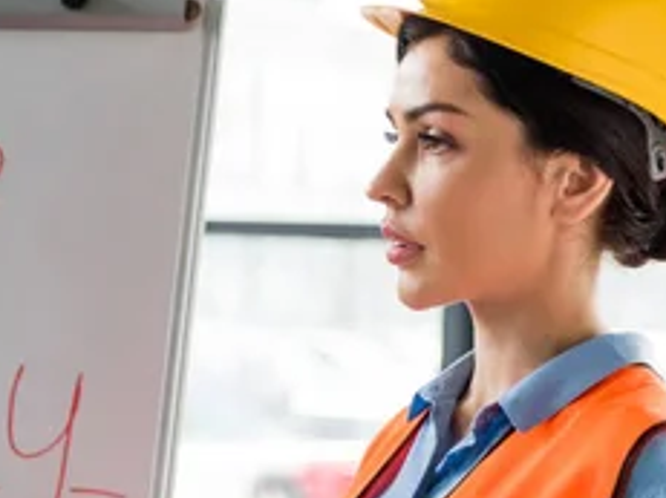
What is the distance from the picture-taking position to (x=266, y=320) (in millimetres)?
2776

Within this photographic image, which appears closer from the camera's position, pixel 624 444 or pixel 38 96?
pixel 624 444

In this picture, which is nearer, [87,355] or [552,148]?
[552,148]

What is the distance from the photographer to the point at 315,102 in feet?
9.08

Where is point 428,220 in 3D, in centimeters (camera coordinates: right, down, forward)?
(7, -2, 140)

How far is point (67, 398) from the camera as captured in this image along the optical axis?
5.42 ft

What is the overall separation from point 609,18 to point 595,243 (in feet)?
0.57

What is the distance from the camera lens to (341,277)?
2739mm

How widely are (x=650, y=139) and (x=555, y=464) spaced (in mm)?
233

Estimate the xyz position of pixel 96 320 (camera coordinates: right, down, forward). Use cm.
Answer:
(-20, 6, 167)

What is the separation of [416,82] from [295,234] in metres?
1.35

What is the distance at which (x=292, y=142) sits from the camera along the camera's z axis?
2.77 m

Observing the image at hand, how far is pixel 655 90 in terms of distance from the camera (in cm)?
135

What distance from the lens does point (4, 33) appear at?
178 centimetres

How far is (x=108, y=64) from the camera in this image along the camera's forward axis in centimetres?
174

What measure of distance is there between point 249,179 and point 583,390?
4.82 ft

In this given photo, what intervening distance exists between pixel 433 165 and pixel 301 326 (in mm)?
1375

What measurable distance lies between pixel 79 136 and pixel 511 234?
49 cm

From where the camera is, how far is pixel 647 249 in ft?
4.74

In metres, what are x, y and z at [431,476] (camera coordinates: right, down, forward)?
(0.07, 0.17, 1.45)
